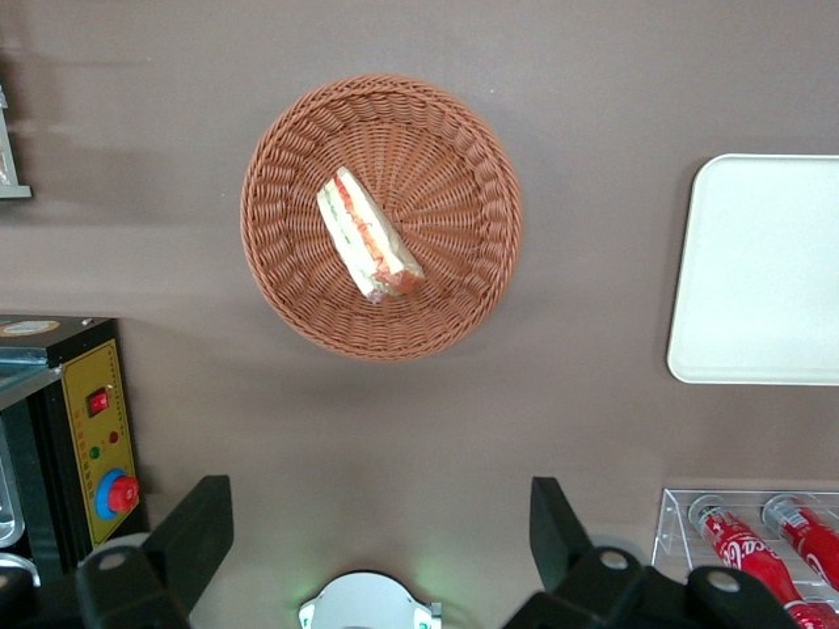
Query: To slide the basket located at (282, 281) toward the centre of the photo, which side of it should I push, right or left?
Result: Left.
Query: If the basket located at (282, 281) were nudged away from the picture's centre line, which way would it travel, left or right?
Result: Left.
